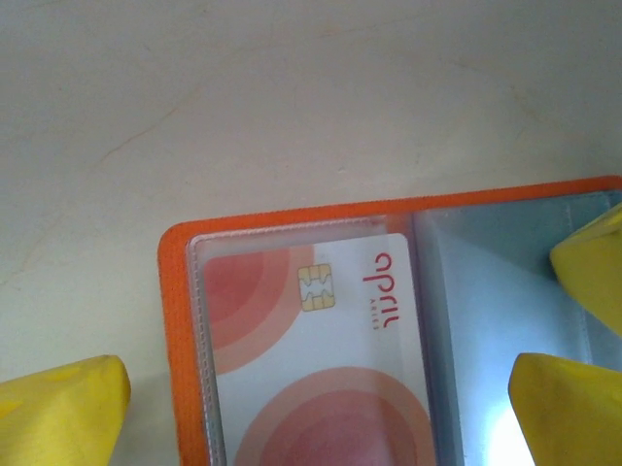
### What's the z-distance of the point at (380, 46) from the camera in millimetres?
The camera is 120 millimeters from the point at (380, 46).

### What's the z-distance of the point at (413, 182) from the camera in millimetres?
The camera is 120 millimeters from the point at (413, 182).

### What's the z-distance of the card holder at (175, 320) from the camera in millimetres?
The camera is 111 millimeters from the card holder at (175, 320).

